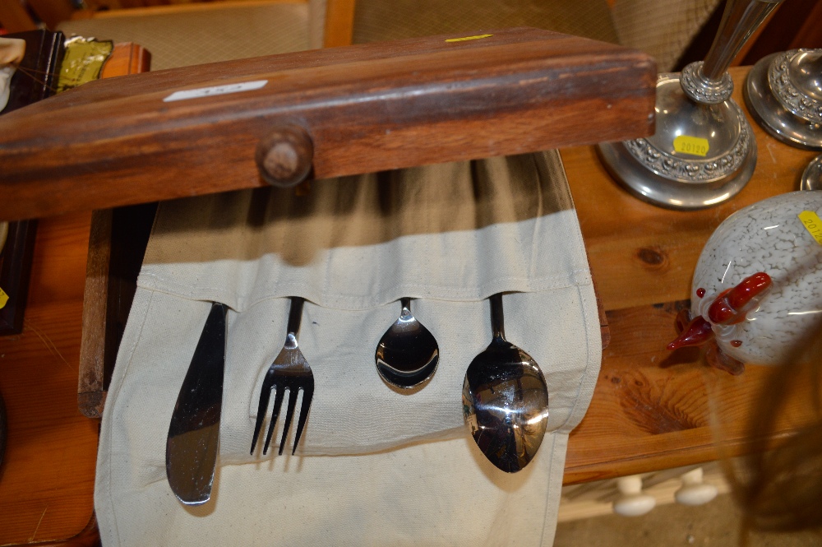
What's the minimum gripper opening that fits around the ornate embossed metal base @ <685, 152>, in inches?
4.0 inches
How wide must the gripper open to fit around the stainless steel fork, in inches?
1.0 inches
What's the actual width across the large serving spoon @ <505, 400>, in inches?
1.7 inches
